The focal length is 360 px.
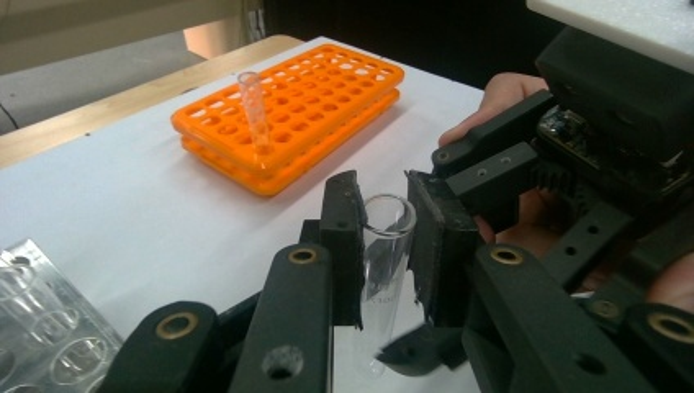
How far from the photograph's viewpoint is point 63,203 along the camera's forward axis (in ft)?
1.002

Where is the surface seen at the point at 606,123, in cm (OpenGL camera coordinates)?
(8.0, 2.3, -10.9)

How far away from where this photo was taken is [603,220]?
11.2 centimetres

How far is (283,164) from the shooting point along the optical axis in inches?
11.89

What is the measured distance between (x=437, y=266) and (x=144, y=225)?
284mm

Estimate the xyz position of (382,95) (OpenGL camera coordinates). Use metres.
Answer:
(0.039, 0.113, -0.396)

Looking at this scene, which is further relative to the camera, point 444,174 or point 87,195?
point 87,195

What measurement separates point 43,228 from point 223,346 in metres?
0.313

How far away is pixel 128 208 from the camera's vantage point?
0.305 meters

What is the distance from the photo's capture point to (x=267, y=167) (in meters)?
0.289

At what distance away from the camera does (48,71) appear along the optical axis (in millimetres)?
1851

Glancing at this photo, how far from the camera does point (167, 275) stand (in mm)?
260

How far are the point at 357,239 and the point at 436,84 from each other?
474 mm

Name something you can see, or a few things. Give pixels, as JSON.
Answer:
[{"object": "glass test tube", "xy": [382, 271]}]

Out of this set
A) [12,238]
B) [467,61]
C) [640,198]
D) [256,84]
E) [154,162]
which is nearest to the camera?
[640,198]

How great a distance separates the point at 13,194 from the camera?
1.019ft

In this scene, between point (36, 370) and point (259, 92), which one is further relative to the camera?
point (259, 92)

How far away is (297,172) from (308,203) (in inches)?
1.20
